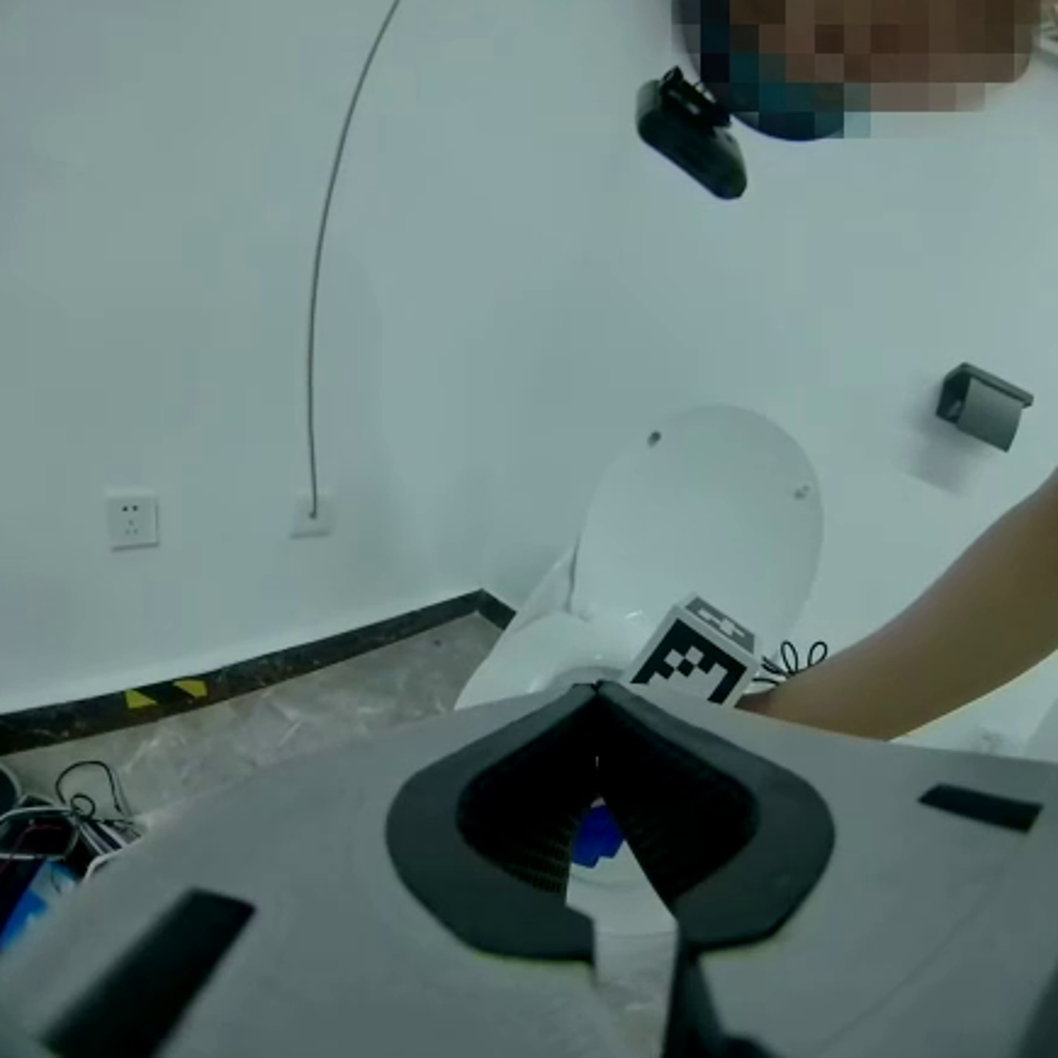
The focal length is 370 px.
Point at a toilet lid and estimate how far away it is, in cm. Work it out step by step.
Location: (708, 509)
Edge pixels: (589, 512), (819, 527)
Apparent size = √((819 − 589)² + (527 − 512)²) = 230 px
Physical size ≈ 36.7 cm
Depth = focal length × physical size / apparent size = 370 × 36.7 / 230 = 59.0 cm
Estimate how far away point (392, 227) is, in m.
0.56
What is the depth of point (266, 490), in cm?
57.1
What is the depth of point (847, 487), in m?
0.72
